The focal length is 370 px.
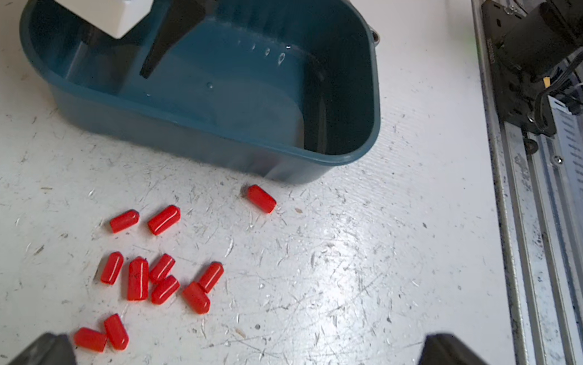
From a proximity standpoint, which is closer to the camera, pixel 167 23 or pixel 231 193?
pixel 167 23

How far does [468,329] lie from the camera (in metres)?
0.318

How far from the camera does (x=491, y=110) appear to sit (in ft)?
1.449

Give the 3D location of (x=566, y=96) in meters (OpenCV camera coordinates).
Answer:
(0.338, -0.104, 0.500)

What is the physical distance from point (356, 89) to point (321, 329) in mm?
176

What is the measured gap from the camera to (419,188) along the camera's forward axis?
35.4 centimetres

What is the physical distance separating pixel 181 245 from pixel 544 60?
1.480 feet

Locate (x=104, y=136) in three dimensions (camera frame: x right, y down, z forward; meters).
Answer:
(-0.136, -0.031, 0.254)

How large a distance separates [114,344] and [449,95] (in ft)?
1.276

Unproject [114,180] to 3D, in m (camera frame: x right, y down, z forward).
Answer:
(-0.123, -0.002, 0.247)

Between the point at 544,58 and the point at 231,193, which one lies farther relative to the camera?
the point at 544,58

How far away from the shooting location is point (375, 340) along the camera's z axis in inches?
11.09

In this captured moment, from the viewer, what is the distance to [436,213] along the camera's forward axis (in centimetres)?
35.0

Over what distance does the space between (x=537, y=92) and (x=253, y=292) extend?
0.411 meters

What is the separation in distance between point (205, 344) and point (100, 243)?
8.8cm

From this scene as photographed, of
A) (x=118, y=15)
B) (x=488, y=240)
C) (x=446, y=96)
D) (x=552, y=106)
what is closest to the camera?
(x=118, y=15)

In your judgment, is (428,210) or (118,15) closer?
(118,15)

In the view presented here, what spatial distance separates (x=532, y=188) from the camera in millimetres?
412

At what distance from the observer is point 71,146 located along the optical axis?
0.243 m

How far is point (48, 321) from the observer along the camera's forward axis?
205 millimetres

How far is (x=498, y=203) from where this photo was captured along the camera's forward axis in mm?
392

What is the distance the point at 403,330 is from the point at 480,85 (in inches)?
11.70

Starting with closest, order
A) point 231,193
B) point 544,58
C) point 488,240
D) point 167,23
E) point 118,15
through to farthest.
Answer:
1. point 118,15
2. point 167,23
3. point 231,193
4. point 488,240
5. point 544,58
